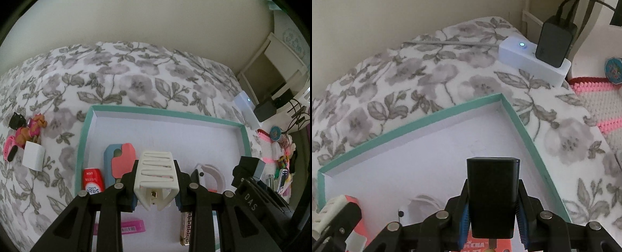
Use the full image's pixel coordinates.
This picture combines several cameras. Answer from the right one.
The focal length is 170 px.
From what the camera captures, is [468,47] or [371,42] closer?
[468,47]

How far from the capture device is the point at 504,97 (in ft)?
0.595

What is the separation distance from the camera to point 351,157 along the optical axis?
18.2 cm

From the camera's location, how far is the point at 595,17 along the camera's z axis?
14.1cm

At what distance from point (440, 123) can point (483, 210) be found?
5.01 inches

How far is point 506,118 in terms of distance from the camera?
0.638 ft

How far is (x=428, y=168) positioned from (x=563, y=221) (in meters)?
0.151

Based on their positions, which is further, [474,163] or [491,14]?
[491,14]

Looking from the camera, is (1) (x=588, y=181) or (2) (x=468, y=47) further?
(2) (x=468, y=47)

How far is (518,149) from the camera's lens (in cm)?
17.9

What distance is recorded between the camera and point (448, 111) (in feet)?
0.612

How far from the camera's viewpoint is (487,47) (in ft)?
0.941

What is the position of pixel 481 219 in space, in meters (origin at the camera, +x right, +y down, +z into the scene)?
(0.007, 0.056, 0.087)

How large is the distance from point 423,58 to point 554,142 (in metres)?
0.266

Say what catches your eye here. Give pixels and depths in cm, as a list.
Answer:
- black block (493, 193): 8.7 cm

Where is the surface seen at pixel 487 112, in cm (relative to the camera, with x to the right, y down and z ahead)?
(2.5, -1.7, 20.3)

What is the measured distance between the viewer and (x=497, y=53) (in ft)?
0.899

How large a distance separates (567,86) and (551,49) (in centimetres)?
7.2
